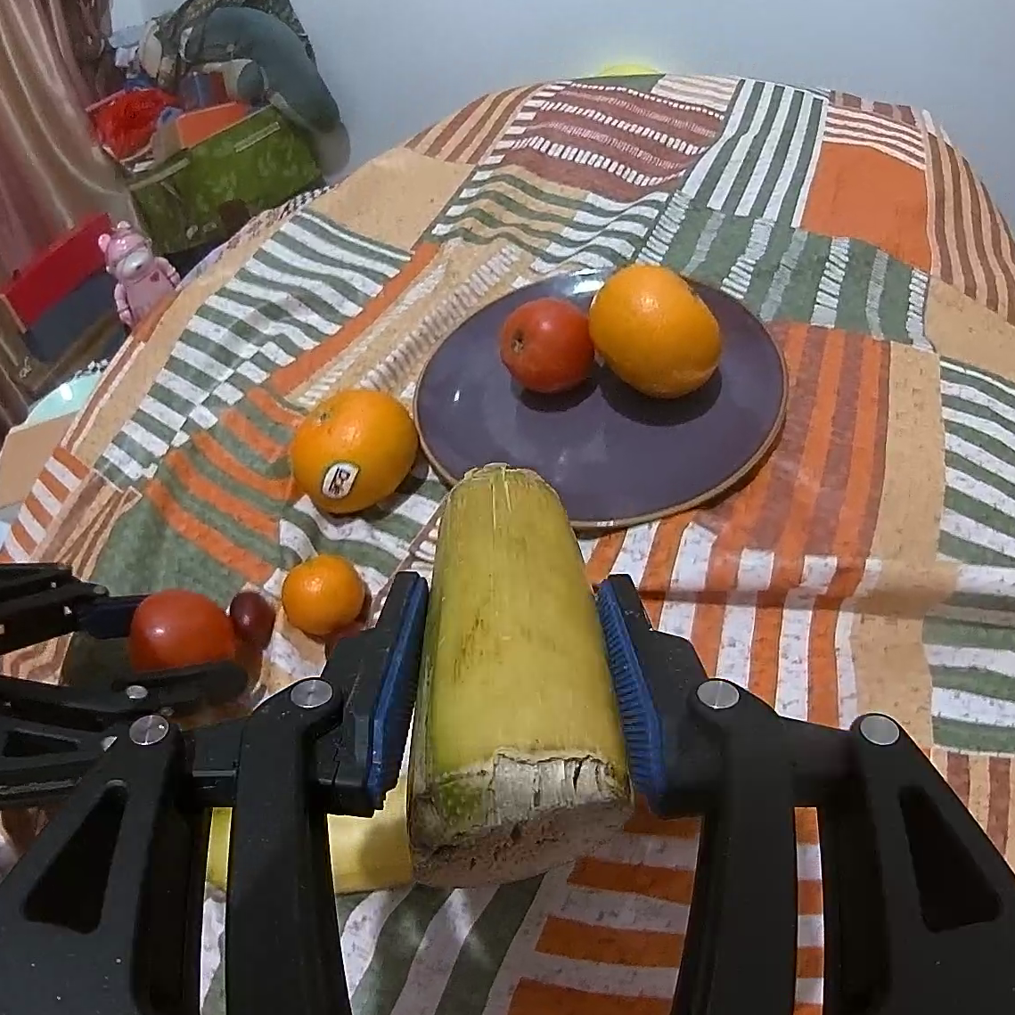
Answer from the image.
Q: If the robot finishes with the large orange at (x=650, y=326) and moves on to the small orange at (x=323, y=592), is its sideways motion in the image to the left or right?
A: Left.
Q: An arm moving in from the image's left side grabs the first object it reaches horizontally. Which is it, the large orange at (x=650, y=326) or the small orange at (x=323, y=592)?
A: The small orange.
